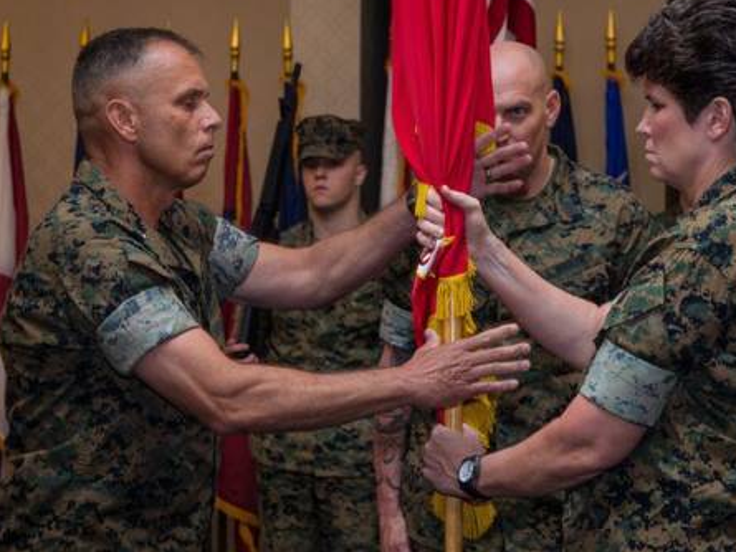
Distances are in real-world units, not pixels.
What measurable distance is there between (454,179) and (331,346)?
2.11 metres

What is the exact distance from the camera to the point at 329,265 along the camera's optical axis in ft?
9.10

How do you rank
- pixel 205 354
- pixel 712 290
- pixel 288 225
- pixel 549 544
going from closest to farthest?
pixel 712 290, pixel 205 354, pixel 549 544, pixel 288 225

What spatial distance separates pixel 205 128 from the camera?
245 centimetres

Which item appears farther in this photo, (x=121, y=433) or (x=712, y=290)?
(x=121, y=433)

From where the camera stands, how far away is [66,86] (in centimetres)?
583

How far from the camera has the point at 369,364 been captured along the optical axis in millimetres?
4332

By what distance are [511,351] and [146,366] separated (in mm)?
584

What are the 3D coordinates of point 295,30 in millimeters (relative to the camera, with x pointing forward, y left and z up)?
(5561, 297, 1005)

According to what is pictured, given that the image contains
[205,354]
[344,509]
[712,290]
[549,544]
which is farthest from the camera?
[344,509]

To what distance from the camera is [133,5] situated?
19.2 ft

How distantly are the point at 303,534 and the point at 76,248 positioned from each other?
2215 millimetres

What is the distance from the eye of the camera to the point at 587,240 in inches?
106

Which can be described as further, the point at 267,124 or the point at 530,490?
the point at 267,124

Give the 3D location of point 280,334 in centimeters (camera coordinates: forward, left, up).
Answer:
(446, 29, -19)

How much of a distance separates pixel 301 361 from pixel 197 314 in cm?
199

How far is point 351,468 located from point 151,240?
1.99 m

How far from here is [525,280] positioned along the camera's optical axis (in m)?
2.23

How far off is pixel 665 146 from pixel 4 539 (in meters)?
1.26

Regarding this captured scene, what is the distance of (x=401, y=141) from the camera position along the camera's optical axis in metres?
2.37

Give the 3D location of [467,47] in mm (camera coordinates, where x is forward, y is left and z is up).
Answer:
(2289, -168, 387)

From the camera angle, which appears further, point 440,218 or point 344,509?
point 344,509

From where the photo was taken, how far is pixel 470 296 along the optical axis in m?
2.31
